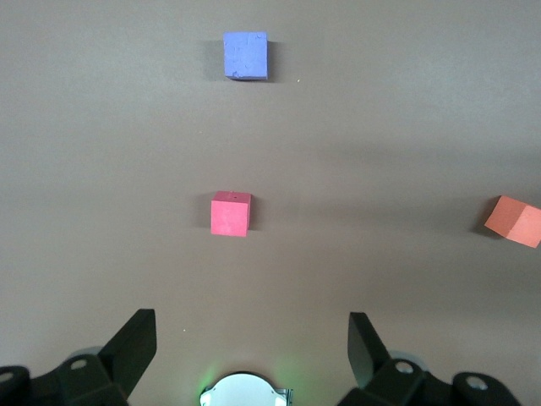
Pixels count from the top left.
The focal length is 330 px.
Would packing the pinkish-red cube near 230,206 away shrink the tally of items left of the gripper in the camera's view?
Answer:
Yes.
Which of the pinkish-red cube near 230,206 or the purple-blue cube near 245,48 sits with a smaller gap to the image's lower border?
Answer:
The pinkish-red cube.
